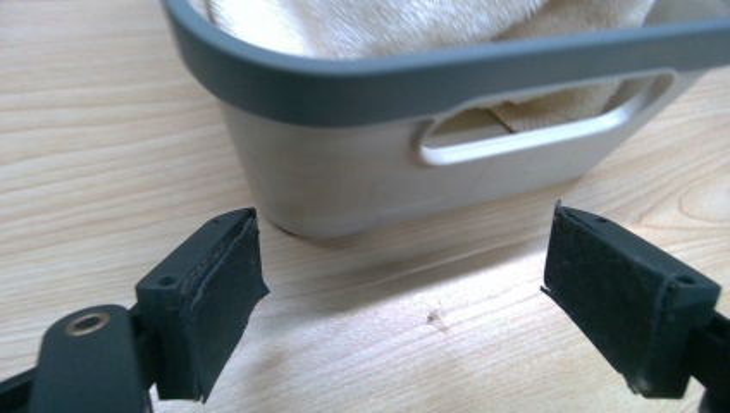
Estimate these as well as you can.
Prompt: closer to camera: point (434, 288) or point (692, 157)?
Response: Point (434, 288)

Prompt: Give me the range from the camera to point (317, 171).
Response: About 10 cm

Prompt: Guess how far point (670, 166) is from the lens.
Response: About 20 cm

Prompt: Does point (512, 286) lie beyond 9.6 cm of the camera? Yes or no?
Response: Yes

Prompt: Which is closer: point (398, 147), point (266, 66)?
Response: Point (266, 66)

